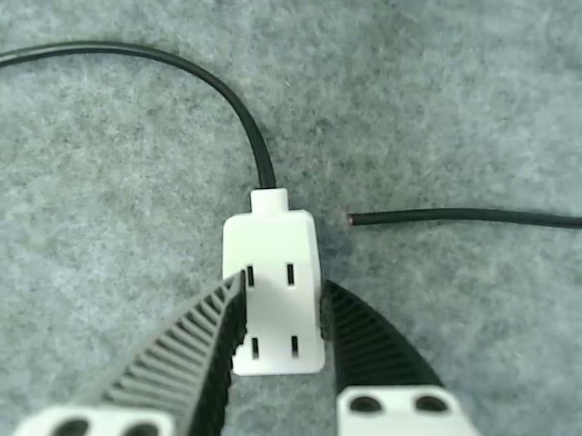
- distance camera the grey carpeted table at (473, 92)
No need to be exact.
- 6 inches
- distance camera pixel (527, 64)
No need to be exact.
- 6 inches
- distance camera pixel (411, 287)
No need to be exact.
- 6 inches
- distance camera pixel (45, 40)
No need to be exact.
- 5 inches
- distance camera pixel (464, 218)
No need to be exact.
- 6 inches
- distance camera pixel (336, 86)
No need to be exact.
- 5 inches
